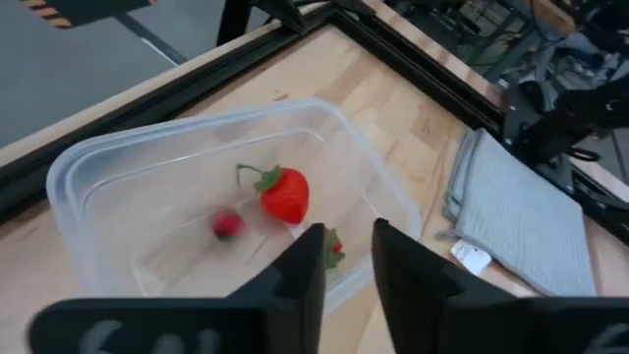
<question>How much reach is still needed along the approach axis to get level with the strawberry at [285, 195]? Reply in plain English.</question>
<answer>Approximately 12.3cm.</answer>
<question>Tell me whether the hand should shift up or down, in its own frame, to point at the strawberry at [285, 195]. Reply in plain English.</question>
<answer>It's down in the gripper's frame.</answer>
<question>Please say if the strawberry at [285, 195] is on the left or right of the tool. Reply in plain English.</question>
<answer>Left, as far as I can tell.</answer>
